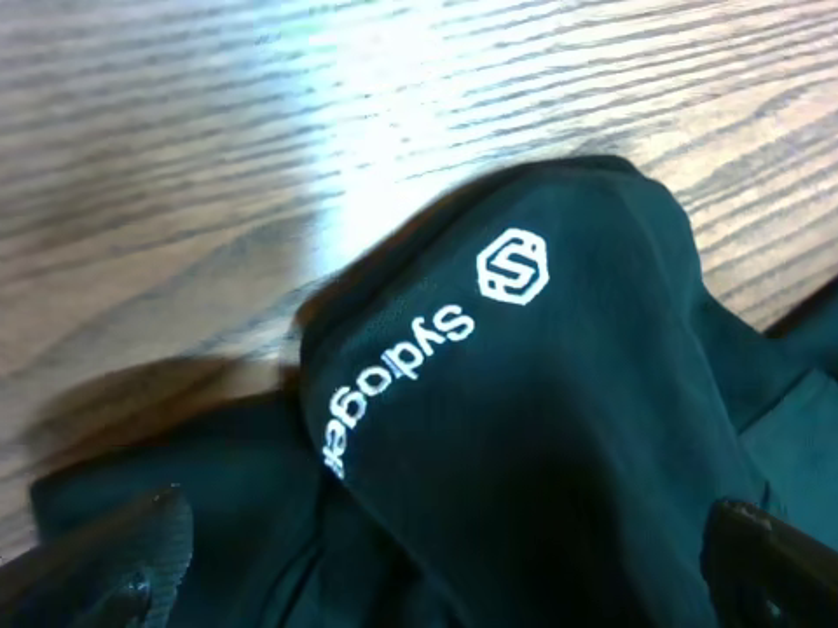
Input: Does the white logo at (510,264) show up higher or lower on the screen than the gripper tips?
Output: higher
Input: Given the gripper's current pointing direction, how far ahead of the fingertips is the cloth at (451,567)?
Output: ~0.028 metres
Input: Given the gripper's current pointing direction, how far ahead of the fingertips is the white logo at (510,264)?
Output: ~0.058 metres
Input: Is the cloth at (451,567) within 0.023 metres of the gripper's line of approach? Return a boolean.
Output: false
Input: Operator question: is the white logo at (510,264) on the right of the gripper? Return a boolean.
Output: true
